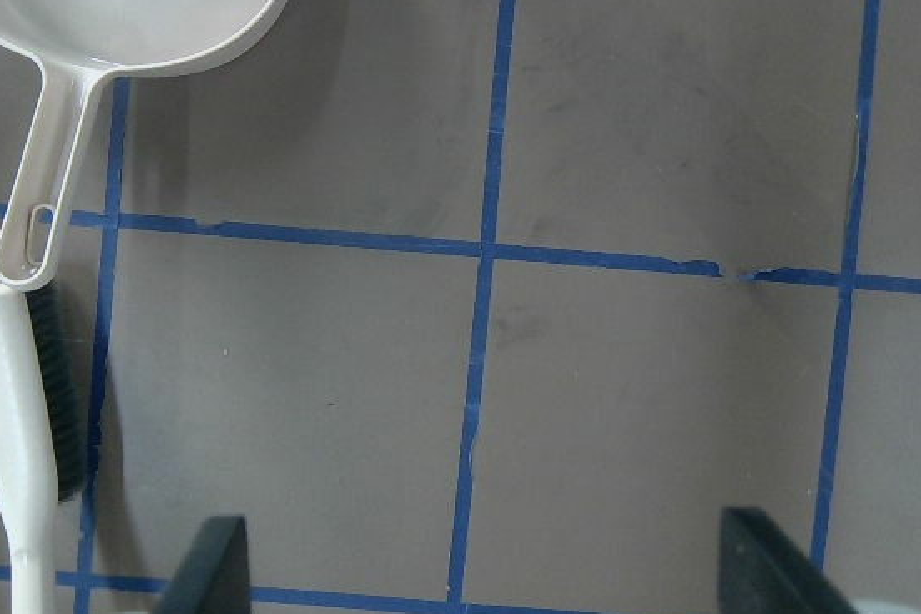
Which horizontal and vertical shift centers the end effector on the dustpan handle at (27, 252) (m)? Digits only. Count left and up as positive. [+0.242, +0.029]
